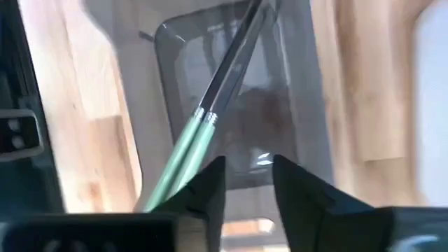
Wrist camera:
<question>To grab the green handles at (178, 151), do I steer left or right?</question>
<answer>left</answer>
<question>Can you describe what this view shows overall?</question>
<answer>A grey tray with a recessed middle sits on a light wood surface, and a pair of long, thin sticks with pale green ends and dark shafts lies across it. Black gripper fingers reach in from the bottom of the view. A dark object is at the left edge and a pale one is at the right, and the picture is somewhat blurry.</answer>
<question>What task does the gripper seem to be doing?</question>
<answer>It seems to be picking up the long, thin sticks from the tray or placing them there.</answer>
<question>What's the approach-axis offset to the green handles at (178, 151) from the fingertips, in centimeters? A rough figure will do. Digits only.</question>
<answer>5</answer>
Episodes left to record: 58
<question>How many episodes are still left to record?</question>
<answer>There are 58 episodes left to record.</answer>
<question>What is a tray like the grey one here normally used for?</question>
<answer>It is normally used for holding or carrying small items.</answer>
